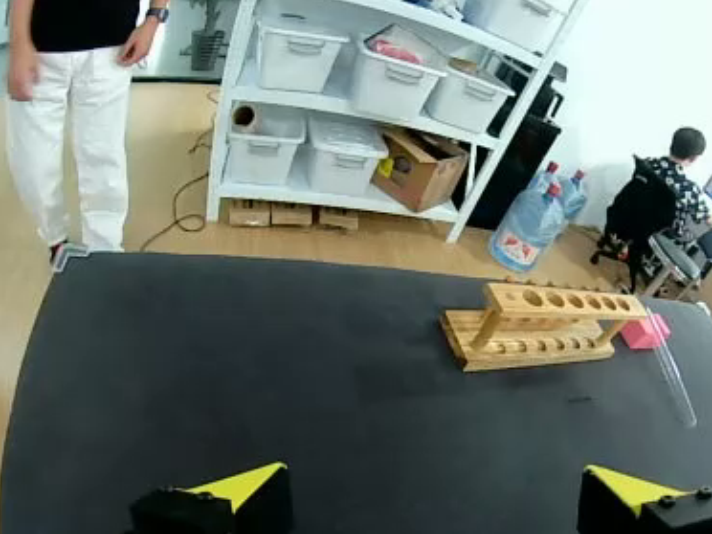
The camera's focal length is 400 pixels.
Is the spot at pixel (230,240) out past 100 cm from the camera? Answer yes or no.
yes
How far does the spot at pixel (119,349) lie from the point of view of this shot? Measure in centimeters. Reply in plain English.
The camera sees the spot at pixel (119,349) at a depth of 28.5 cm.
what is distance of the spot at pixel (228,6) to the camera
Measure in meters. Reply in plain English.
The distance between the lens and the spot at pixel (228,6) is 2.569 m.
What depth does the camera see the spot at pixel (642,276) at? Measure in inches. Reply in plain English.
The spot at pixel (642,276) appears at a camera distance of 86.3 in.
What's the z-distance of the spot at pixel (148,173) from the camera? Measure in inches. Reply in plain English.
The spot at pixel (148,173) is at a depth of 71.3 in.
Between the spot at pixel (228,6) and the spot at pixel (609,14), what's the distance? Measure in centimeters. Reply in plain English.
The spot at pixel (609,14) lies at a distance from the spot at pixel (228,6) of about 261.1 cm.
